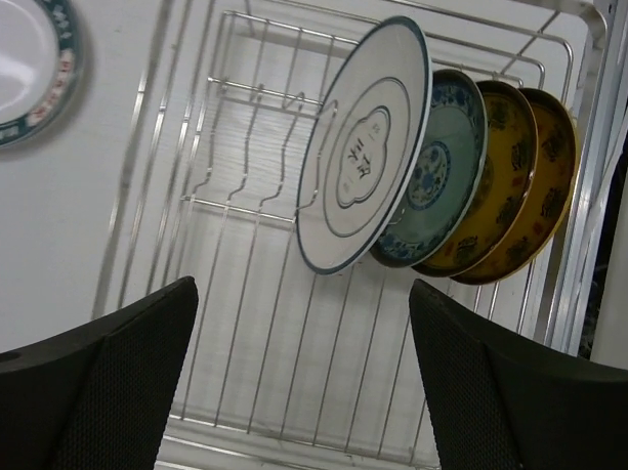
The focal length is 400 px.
[request] closer one? the point at (98,223) / the point at (359,47)
Answer in a sentence.
[reply] Of the point at (98,223) and the point at (359,47), the camera is closer to the point at (359,47).
[request] How far away from the viewer does the dish rack at pixel (259,331) sit? Use m. Answer in a sentence.
[reply] The dish rack at pixel (259,331) is at a depth of 0.381 meters.
[request] What's the distance to the point at (521,66) from the camera position? Use m. Answer in a sentence.
[reply] The point at (521,66) is at a depth of 0.382 meters.
[request] The point at (379,100) — depth? Use m. Answer in a sentence.
[reply] From the look of it, the point at (379,100) is 0.281 meters from the camera.
